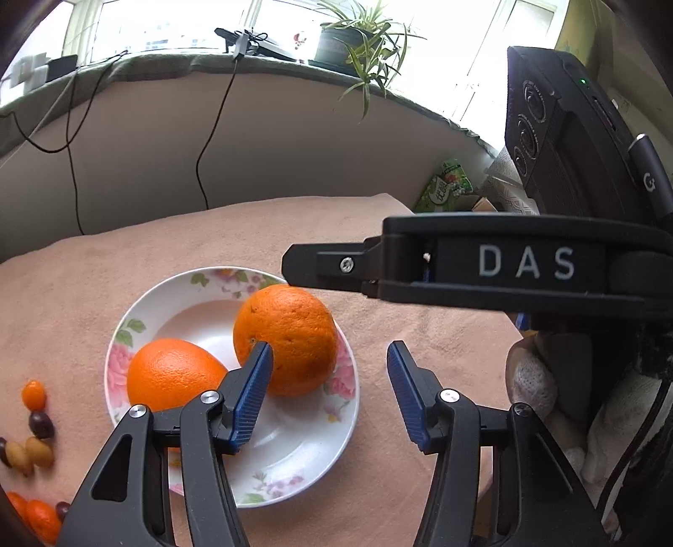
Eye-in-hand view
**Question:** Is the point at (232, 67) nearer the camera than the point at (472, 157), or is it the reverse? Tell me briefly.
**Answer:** The point at (232, 67) sits closer.

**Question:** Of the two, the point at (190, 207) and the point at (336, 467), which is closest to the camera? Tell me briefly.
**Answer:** Pretty sure it's the point at (336, 467).

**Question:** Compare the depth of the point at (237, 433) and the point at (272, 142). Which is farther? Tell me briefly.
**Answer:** That would be the point at (272, 142).

